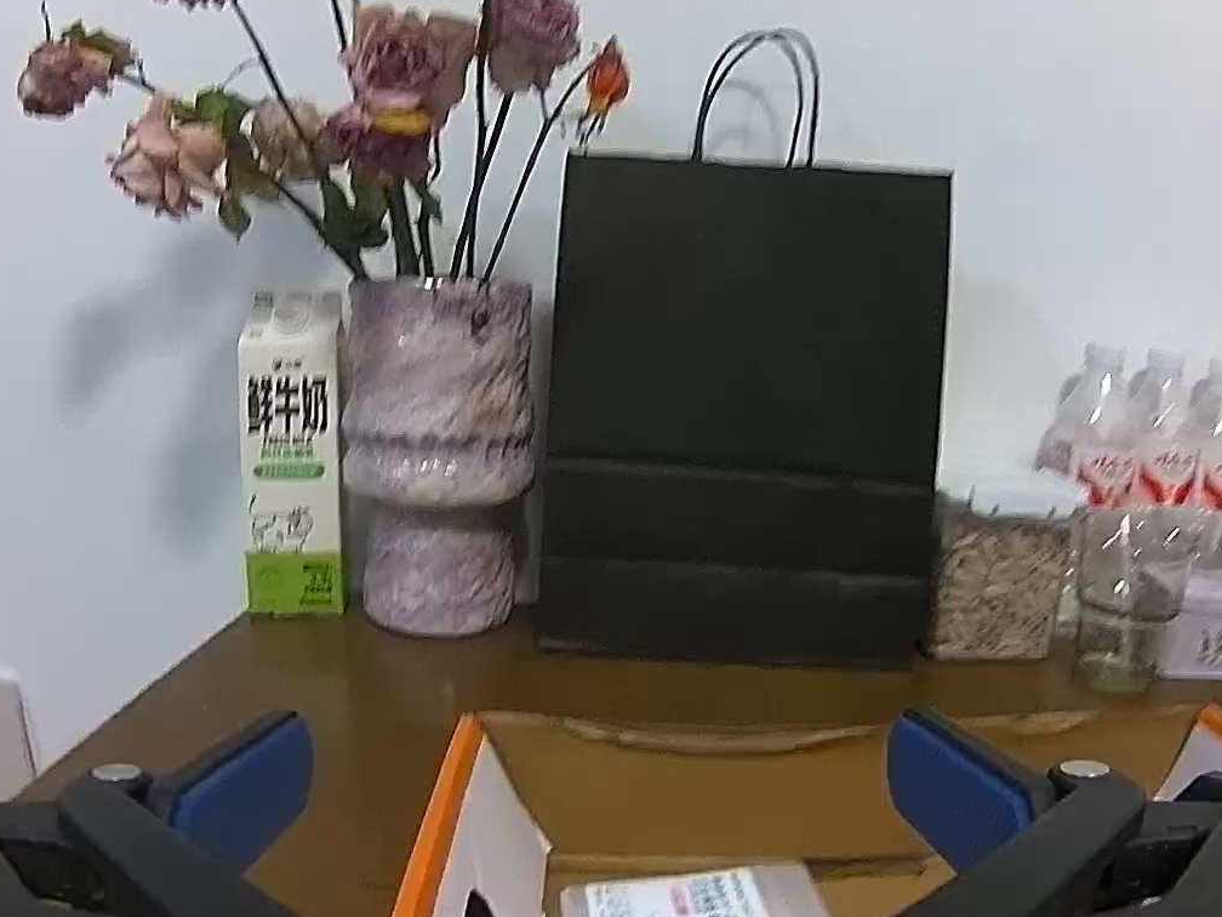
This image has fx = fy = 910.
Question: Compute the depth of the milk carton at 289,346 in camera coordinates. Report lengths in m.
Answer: 0.60 m

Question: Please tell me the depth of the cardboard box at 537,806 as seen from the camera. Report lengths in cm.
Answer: 35 cm

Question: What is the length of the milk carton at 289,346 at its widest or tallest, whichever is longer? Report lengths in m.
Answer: 0.23 m

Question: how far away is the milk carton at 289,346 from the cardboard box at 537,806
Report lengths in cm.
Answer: 38 cm

